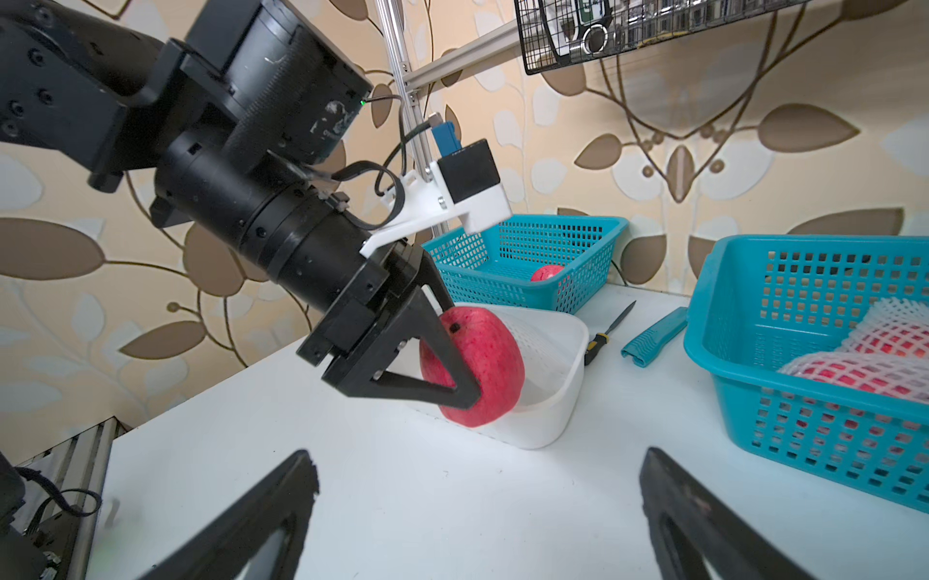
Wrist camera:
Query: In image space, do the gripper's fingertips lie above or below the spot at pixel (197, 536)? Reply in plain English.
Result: In the 2D image, the gripper's fingertips are above the spot at pixel (197, 536).
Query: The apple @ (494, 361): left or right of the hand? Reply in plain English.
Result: Right!
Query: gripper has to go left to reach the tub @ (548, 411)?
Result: No
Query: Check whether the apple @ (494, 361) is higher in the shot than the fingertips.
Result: Yes.
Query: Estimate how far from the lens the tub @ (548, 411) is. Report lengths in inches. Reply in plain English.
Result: The camera is 11.8 inches from the tub @ (548, 411).
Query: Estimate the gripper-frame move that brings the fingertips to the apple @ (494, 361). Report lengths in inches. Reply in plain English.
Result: In the end effector's frame, the offset from the fingertips to the apple @ (494, 361) is 0.5 inches right, 2.0 inches down and 4.3 inches forward.
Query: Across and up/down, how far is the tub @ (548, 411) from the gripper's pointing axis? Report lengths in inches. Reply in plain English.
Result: To center the tub @ (548, 411) on the tool axis, the gripper moves 2.7 inches right and 5.6 inches down.
